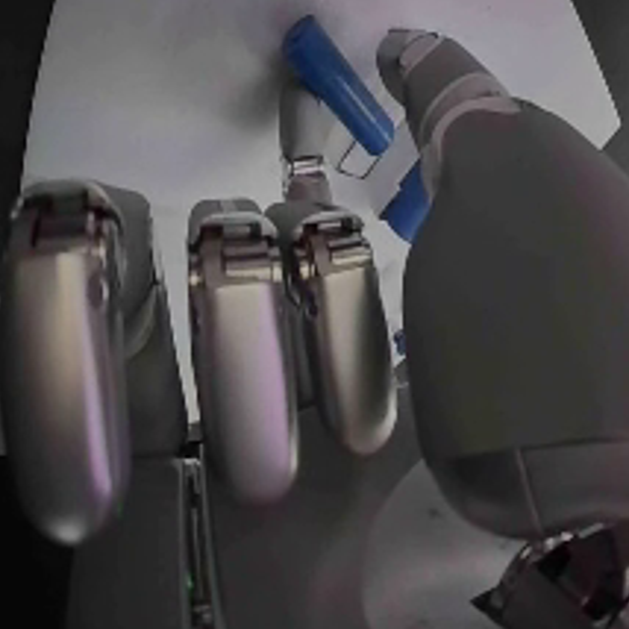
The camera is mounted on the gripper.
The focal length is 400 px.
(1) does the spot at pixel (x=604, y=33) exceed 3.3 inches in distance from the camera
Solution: yes
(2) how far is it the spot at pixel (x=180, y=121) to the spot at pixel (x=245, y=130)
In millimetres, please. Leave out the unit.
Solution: 26
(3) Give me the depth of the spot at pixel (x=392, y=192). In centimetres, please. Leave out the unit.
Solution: 18.3
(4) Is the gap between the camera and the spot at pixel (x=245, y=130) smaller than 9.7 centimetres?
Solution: no
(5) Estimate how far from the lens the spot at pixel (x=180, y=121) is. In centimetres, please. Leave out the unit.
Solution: 13.6
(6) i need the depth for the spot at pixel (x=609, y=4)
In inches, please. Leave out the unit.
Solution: 6.2
